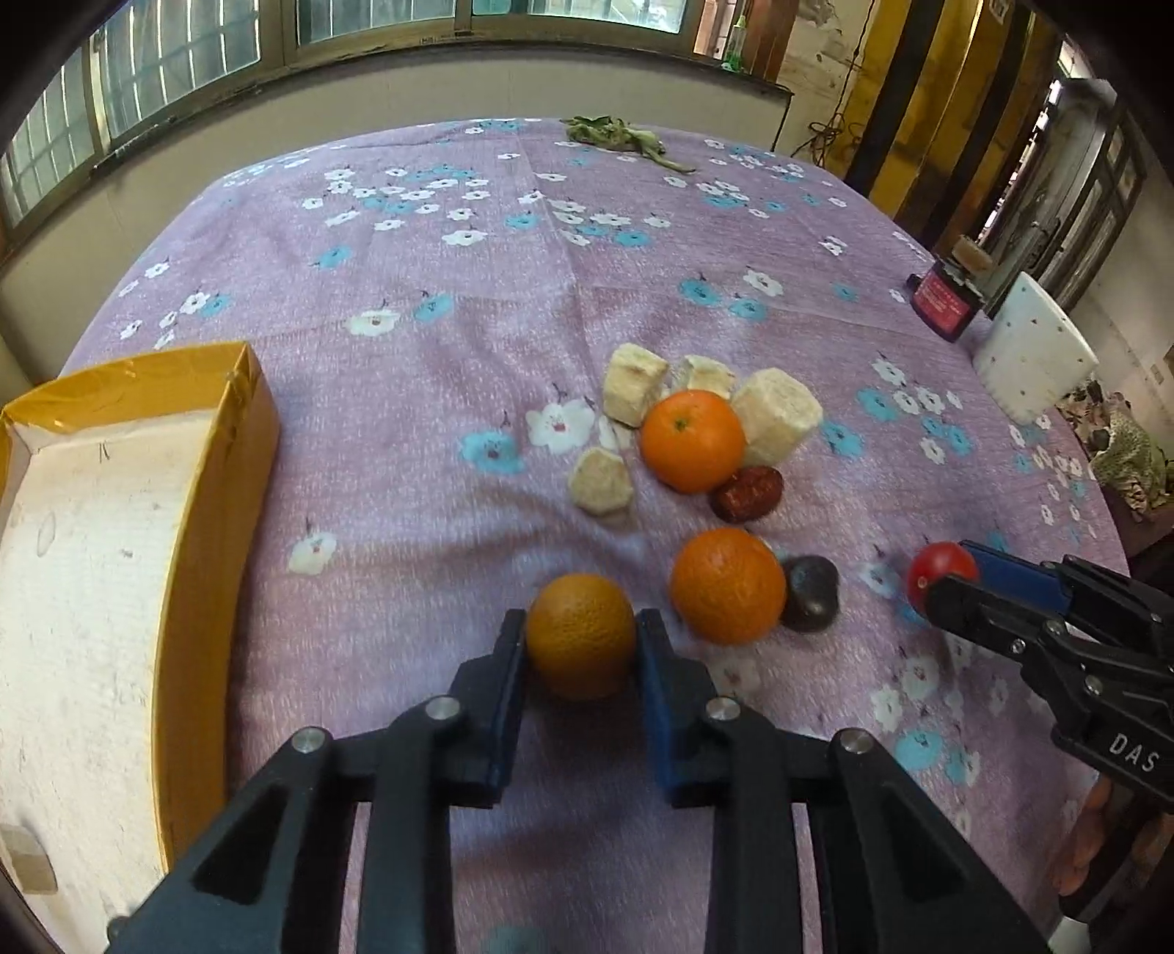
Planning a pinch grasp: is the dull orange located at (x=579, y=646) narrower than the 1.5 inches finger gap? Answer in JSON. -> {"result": true}
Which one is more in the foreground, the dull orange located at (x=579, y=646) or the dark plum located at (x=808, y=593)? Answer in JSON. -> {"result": "dull orange"}
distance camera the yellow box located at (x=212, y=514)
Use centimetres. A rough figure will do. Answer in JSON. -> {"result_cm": 10}
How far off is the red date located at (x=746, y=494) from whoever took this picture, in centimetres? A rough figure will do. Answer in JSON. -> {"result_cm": 15}
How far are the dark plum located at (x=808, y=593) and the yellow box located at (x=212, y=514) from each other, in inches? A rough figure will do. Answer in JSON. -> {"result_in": 7}
